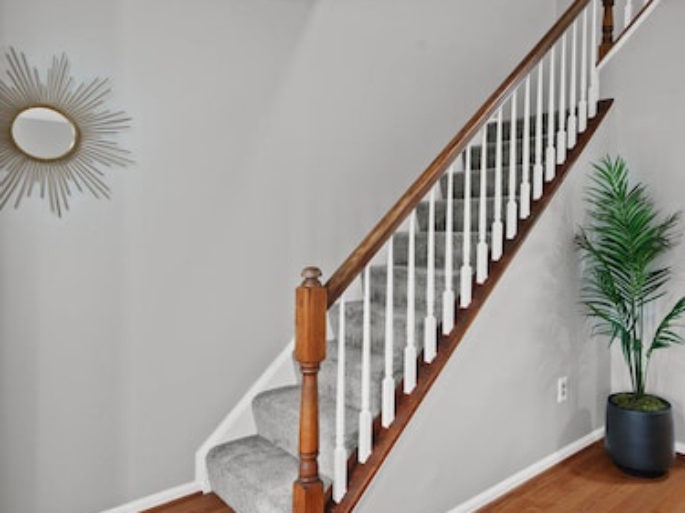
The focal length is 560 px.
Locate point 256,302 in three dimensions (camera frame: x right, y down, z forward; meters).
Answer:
(-0.41, 0.22, 2.96)

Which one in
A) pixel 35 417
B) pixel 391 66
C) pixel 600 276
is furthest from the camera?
pixel 391 66

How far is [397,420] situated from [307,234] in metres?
1.24

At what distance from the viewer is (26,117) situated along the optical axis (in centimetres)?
235

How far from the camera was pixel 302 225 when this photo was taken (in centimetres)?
308

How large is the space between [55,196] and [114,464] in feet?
3.83

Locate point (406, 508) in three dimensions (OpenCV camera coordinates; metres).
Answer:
(0.27, 0.99, 2.27)

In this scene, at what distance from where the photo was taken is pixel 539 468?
288 centimetres

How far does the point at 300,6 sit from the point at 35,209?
63.3 inches

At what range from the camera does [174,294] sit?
272 centimetres

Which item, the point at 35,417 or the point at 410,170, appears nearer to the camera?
the point at 35,417

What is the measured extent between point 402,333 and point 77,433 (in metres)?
1.42

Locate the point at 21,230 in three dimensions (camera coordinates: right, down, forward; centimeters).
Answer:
(-122, -11, 238)

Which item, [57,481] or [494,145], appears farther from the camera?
[494,145]

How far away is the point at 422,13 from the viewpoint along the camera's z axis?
143 inches

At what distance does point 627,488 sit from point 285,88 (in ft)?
8.78

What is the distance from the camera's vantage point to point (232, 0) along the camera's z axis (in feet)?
9.11

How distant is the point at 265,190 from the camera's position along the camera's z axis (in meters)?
2.94

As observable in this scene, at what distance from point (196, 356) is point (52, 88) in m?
1.30

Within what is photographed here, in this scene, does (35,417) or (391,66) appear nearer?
(35,417)

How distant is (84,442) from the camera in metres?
2.57

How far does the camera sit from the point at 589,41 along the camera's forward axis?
337 cm

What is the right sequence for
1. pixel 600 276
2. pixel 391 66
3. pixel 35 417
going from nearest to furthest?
pixel 35 417, pixel 600 276, pixel 391 66
